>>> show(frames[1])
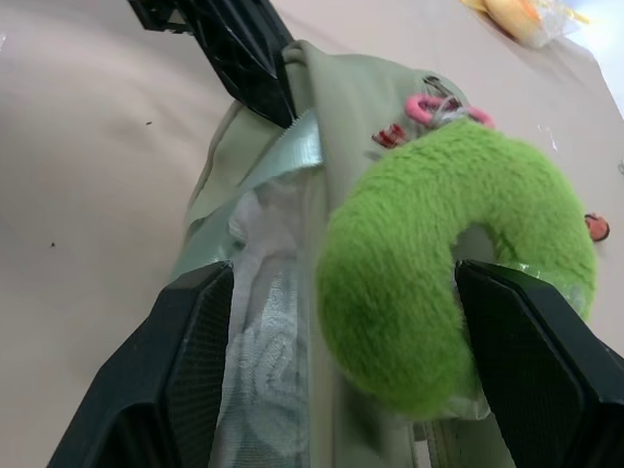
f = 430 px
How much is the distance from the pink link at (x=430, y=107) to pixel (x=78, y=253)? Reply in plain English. Around 7.3 inches.
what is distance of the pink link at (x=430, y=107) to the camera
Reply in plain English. The camera is 4.6 inches from the pink link at (x=430, y=107).
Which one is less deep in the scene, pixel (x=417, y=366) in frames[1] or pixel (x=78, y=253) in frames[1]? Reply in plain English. It's pixel (x=417, y=366) in frames[1].
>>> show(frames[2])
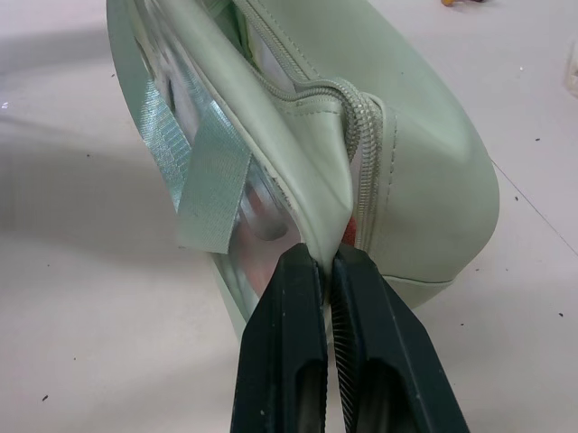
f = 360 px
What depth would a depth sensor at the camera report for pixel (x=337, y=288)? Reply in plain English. It's roughly 3.1 inches from the lens.
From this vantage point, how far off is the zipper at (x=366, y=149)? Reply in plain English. It's about 3.6 inches away.
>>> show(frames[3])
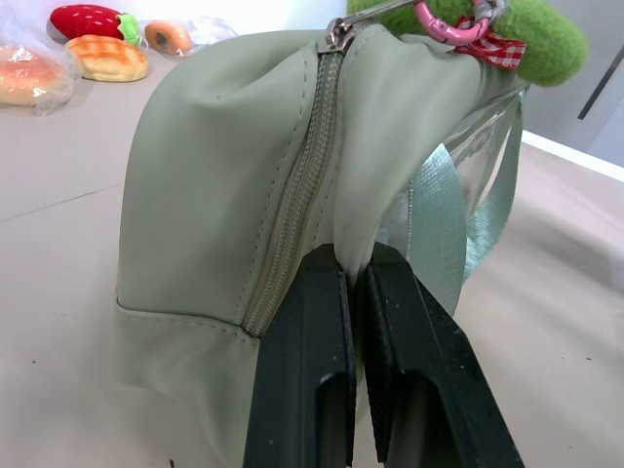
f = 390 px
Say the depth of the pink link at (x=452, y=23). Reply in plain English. That's 4.3 inches.
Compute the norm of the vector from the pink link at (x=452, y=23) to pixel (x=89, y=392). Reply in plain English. ~7.7 inches
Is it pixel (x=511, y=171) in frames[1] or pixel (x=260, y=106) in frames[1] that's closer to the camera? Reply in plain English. Pixel (x=511, y=171) in frames[1] is nearer the lens.
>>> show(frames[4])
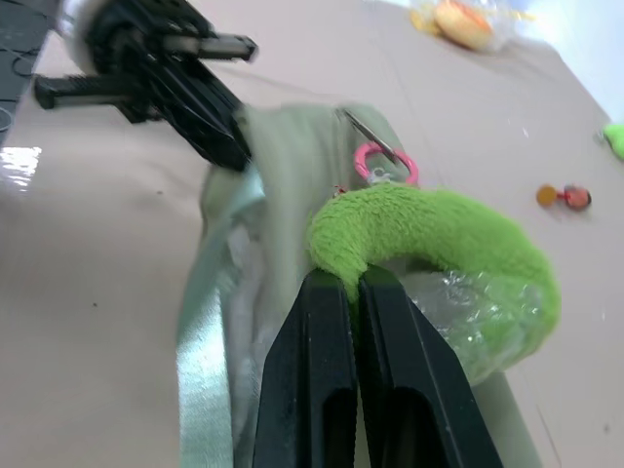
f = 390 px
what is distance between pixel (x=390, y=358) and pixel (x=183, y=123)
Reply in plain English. Roughly 6.0 inches in a straight line.
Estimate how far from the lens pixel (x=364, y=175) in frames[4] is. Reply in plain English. The camera is 5.0 inches from pixel (x=364, y=175) in frames[4].
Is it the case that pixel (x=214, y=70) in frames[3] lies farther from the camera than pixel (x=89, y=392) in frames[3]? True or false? False.
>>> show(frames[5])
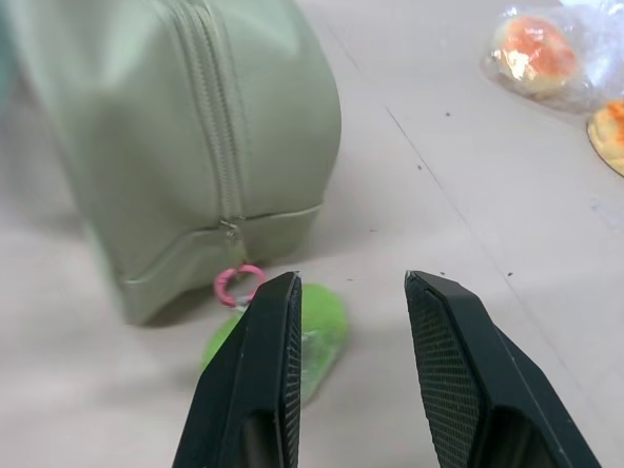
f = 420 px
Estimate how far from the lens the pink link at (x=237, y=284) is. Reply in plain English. About 9.0 inches from the camera.
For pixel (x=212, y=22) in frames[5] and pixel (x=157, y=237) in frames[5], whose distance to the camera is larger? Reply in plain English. Pixel (x=157, y=237) in frames[5] is further.
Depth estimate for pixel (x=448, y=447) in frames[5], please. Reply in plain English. Maybe 2.8 inches.
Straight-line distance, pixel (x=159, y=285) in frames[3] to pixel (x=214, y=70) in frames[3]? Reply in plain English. Around 2.6 inches, point to point.
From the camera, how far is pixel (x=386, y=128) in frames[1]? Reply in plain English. Its depth is about 4.5 inches.
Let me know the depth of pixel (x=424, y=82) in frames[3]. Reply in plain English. About 3.8 inches from the camera.
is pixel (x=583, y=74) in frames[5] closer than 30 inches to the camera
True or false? True.
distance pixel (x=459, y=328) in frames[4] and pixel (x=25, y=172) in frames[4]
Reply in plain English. Approximately 12.3 inches.
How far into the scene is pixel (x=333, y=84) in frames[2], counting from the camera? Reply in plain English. Roughly 3.7 inches.
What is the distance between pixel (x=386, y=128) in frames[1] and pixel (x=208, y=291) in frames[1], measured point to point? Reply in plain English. Just about 2.5 inches.
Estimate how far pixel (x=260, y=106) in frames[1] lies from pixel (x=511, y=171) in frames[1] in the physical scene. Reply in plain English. I get 3.8 inches.
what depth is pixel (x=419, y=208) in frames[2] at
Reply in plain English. I'd estimate 4.0 inches.
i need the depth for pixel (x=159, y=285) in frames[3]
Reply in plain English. That's 4.7 inches.
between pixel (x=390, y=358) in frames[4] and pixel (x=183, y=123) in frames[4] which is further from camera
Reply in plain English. Pixel (x=183, y=123) in frames[4], I'd say.
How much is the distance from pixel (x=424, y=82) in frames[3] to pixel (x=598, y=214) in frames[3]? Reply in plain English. roughly 19.3 inches
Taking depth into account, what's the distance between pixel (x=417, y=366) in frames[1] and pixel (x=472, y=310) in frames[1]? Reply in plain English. Straight line: 0.7 inches.
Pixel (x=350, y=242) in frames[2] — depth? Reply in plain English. It's roughly 4.0 inches from the lens.
